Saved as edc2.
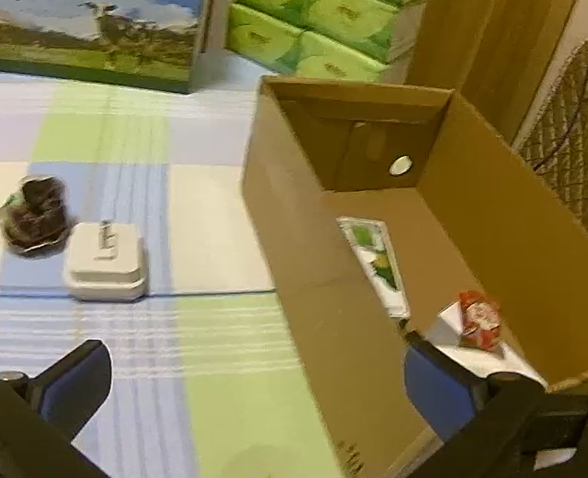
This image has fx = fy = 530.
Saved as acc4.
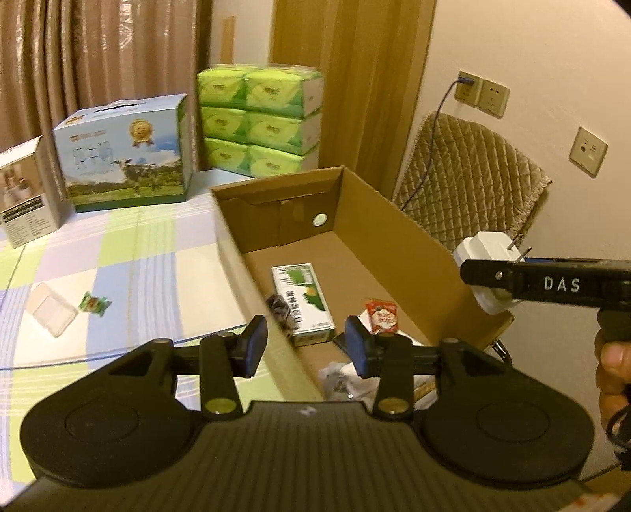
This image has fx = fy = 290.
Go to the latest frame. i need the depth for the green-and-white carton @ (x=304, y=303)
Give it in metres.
Relative to the camera, the green-and-white carton @ (x=304, y=303) sits at a depth of 0.367 m.
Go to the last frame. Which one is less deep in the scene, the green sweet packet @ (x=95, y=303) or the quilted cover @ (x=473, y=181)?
Depth-wise, of the green sweet packet @ (x=95, y=303) and the quilted cover @ (x=473, y=181), the nearer is the green sweet packet.
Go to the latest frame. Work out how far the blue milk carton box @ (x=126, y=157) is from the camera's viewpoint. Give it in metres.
The depth of the blue milk carton box @ (x=126, y=157) is 0.469 m.
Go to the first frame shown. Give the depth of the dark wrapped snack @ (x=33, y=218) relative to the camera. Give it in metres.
The dark wrapped snack @ (x=33, y=218) sits 0.405 m from the camera.
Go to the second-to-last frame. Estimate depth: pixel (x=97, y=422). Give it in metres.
The z-distance from the camera to pixel (x=97, y=422) is 0.327 m.
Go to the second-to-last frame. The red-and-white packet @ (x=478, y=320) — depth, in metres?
Relative to the camera, the red-and-white packet @ (x=478, y=320) sits at a depth of 0.396 m.
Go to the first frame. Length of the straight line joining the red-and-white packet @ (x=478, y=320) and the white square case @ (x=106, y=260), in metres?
Taking depth into account, the red-and-white packet @ (x=478, y=320) and the white square case @ (x=106, y=260) are 0.292 m apart.
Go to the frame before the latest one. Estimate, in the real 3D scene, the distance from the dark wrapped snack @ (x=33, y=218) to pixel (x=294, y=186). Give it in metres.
A straight line from the dark wrapped snack @ (x=33, y=218) to pixel (x=294, y=186) would be 0.217 m long.
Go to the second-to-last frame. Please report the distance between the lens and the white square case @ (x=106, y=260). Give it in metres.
The depth at the white square case @ (x=106, y=260) is 0.395 m.
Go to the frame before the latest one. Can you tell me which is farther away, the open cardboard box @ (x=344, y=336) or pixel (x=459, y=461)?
From the camera's viewpoint, the farther of the open cardboard box @ (x=344, y=336) and pixel (x=459, y=461) is the open cardboard box @ (x=344, y=336).
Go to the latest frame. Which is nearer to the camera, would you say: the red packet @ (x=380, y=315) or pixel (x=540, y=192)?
Of the red packet @ (x=380, y=315) and pixel (x=540, y=192), the lower depth value goes to the red packet @ (x=380, y=315).
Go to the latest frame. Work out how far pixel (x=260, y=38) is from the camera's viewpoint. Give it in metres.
The image puts pixel (x=260, y=38) at a depth of 0.583 m.
